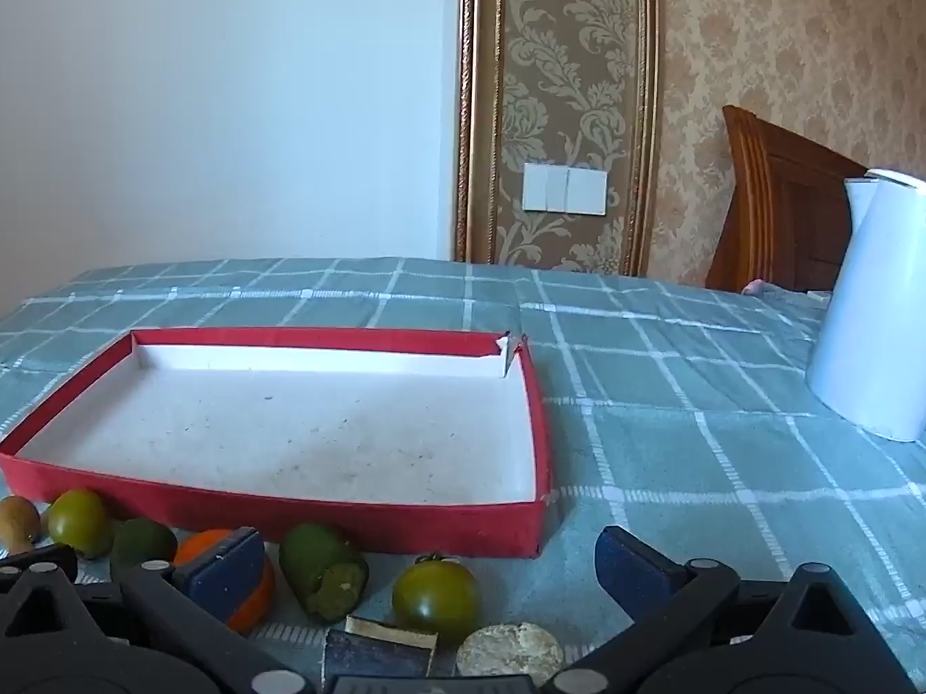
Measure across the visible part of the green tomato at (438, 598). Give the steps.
Actual span ≈ 3.4 cm
Endpoints: (396, 582), (480, 614)
Apparent span = √((480 − 396)² + (614 − 582)²) = 90 px
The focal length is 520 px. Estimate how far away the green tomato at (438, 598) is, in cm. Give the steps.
Distance = focal length × actual span / apparent span = 520 × 3.4 / 90 = 19.6 cm
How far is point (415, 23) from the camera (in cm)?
74.8
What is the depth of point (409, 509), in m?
0.212
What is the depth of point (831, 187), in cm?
94.1
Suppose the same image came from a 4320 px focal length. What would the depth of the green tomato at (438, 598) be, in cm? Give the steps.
Distance = focal length × actual span / apparent span = 4320 × 3.4 / 90 = 163.2 cm
